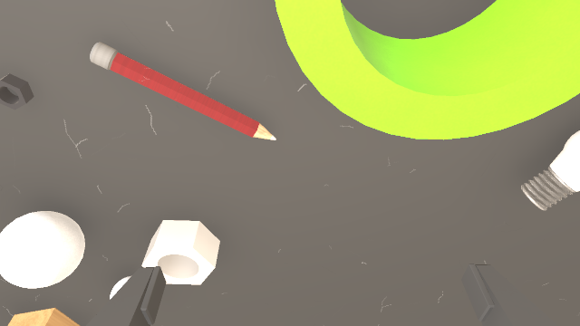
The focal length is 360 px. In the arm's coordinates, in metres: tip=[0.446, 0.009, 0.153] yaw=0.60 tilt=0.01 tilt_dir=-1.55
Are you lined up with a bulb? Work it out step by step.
Bulb: at (556, 177)
Where the gripper would land: (305, 129)
Gap right in the image: about 0.123 m
Gap up in the image: about -0.017 m
Image right, in the arm's axes = (cos(yaw), sin(yaw)) = (cos(0.60), sin(0.60)) = (0.825, 0.565)
Image up, in the arm's axes = (-sin(yaw), cos(yaw)) = (-0.565, 0.825)
Move = gap right * image right + gap up * image up = 0.123 * (0.825, 0.565) + (-0.017) * (-0.565, 0.825) = (0.111, 0.055) m
New position = tip + move = (0.446, 0.009) + (0.111, 0.055) = (0.557, 0.064) m
Length of the move = sqrt(0.111^2 + 0.055^2) = 0.124 m
Lined up (within 0.02 m)? 0.124 >= 0.02, so no
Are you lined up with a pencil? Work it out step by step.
Pencil: at (176, 91)
Where the gripper would land: (305, 129)
Gap right in the image: about -0.057 m
Gap up in the image: about 0.025 m
Image right, in the arm's axes = (cos(yaw), sin(yaw)) = (cos(0.60), sin(0.60)) = (0.825, 0.565)
Image up, in the arm's axes = (-sin(yaw), cos(yaw)) = (-0.565, 0.825)
Move = gap right * image right + gap up * image up = -0.057 * (0.825, 0.565) + 0.025 * (-0.565, 0.825) = (-0.061, -0.012) m
New position = tip + move = (0.446, 0.009) + (-0.061, -0.012) = (0.385, -0.003) m
Length of the move = sqrt((-0.061)^2 + (-0.012)^2) = 0.062 m
Lined up (within 0.02 m)? 0.062 >= 0.02, so no
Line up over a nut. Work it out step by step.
Nut: at (185, 244)
Where the gripper would land: (305, 129)
Gap right in the image: about -0.068 m
Gap up in the image: about -0.068 m
Image right, in the arm's axes = (cos(yaw), sin(yaw)) = (cos(0.60), sin(0.60)) = (0.825, 0.565)
Image up, in the arm's axes = (-sin(yaw), cos(yaw)) = (-0.565, 0.825)
Move = gap right * image right + gap up * image up = -0.068 * (0.825, 0.565) + (-0.068) * (-0.565, 0.825) = (-0.018, -0.095) m
New position = tip + move = (0.446, 0.009) + (-0.018, -0.095) = (0.428, -0.086) m
Length of the move = sqrt((-0.018)^2 + (-0.095)^2) = 0.097 m
Already lined up (within 0.02 m)? 0.097 >= 0.02, so no
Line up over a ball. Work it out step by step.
Ball: at (40, 249)
Where the gripper would land: (305, 129)
Gap right in the image: about -0.138 m
Gap up in the image: about -0.053 m
Image right, in the arm's axes = (cos(yaw), sin(yaw)) = (cos(0.60), sin(0.60)) = (0.825, 0.565)
Image up, in the arm's axes = (-sin(yaw), cos(yaw)) = (-0.565, 0.825)
Move = gap right * image right + gap up * image up = -0.138 * (0.825, 0.565) + (-0.053) * (-0.565, 0.825) = (-0.084, -0.122) m
New position = tip + move = (0.446, 0.009) + (-0.084, -0.122) = (0.362, -0.113) m
Length of the move = sqrt((-0.084)^2 + (-0.122)^2) = 0.148 m
Already lined up (within 0.02 m)? 0.148 >= 0.02, so no
